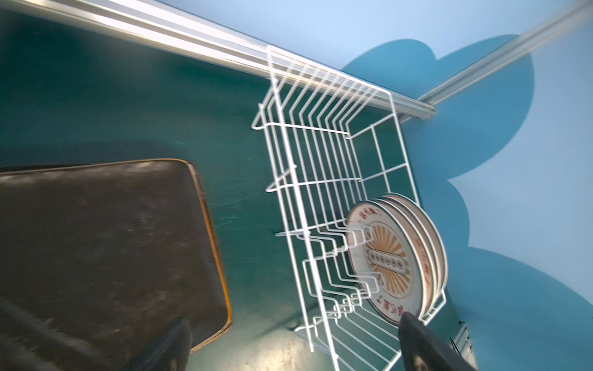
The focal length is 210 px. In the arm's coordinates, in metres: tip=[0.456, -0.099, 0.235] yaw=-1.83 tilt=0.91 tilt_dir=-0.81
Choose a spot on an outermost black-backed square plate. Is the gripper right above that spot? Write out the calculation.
Outermost black-backed square plate: at (110, 263)
Going straight down, the gripper lands at: (198, 290)
Gap right in the picture ~ -0.085 m
Gap up in the picture ~ 0.028 m
Picture right, in the arm's axes = (cos(yaw), sin(yaw)) = (cos(-1.83), sin(-1.83)) = (-0.256, -0.967)
Picture up, in the arm's axes = (-sin(yaw), cos(yaw)) = (0.967, -0.256)
Move = gap right * picture right + gap up * picture up = -0.085 * (-0.256, -0.967) + 0.028 * (0.967, -0.256) = (0.049, 0.075) m
Target = tip + move = (0.456, -0.099) + (0.049, 0.075) = (0.505, -0.024) m
Distance to move = sqrt(0.049**2 + 0.075**2) = 0.090 m
Lined up (within 0.02 m)? 0.090 >= 0.02, so no
